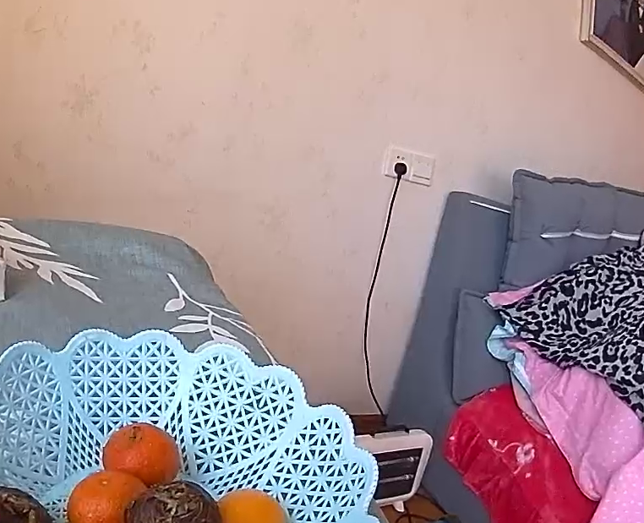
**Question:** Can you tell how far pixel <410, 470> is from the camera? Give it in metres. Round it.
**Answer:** Somewhere near 1.4 m.

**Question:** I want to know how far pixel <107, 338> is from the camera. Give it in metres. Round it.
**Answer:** Looks like 0.3 m.

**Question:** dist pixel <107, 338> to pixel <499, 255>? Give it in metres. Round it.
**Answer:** roughly 1.5 m

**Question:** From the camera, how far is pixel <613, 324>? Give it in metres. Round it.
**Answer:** Estimated at 1.2 m.

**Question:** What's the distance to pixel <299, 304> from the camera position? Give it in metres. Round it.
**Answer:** 1.5 m from the camera.

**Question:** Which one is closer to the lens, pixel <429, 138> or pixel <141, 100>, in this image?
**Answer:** I'd say pixel <141, 100>.

